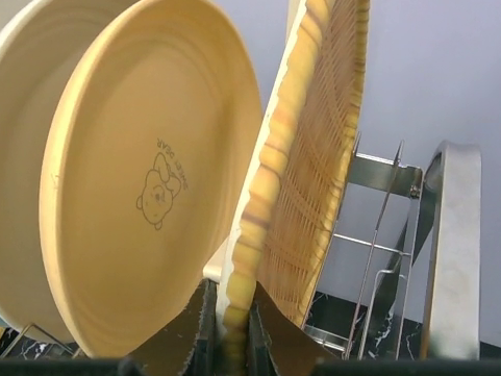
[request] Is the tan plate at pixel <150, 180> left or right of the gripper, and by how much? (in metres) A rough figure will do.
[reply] 0.04 m to the left
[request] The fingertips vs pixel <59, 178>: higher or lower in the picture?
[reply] lower
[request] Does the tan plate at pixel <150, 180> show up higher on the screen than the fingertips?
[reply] yes
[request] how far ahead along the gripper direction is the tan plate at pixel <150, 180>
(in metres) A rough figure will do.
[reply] 0.08 m
